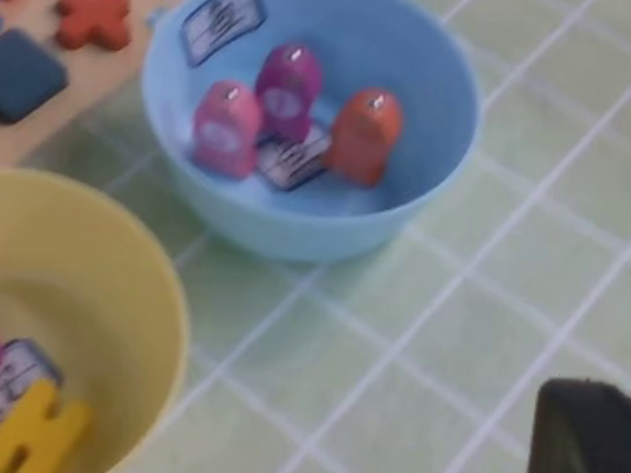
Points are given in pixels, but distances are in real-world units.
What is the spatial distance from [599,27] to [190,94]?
0.632 ft

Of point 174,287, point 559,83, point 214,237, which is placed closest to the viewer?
point 174,287

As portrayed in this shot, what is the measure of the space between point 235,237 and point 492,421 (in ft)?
0.358

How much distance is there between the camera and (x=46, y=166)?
411mm

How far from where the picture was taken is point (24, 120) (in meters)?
0.416

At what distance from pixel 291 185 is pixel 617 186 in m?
0.131

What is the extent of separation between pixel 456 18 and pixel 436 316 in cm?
15.1

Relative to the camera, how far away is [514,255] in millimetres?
425

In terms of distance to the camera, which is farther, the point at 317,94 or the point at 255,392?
the point at 317,94

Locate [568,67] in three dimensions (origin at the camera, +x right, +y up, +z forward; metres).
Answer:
(0.107, 0.072, 0.483)

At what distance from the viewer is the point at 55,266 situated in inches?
14.67

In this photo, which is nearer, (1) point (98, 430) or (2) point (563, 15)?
(1) point (98, 430)

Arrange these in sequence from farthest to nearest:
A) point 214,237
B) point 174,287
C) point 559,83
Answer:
1. point 559,83
2. point 214,237
3. point 174,287

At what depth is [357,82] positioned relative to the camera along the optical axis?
43.7cm

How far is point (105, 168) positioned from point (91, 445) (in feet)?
0.372

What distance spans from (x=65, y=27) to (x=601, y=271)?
228 millimetres

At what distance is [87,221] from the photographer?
1.184 feet

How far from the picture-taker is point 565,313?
414 mm

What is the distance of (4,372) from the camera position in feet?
1.182

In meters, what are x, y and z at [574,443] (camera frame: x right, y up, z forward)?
(0.025, -0.020, 0.109)

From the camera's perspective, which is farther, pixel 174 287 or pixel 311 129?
pixel 311 129

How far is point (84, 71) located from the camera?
0.431 m

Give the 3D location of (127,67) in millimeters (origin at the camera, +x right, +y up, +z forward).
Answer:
(-75, 68, 435)
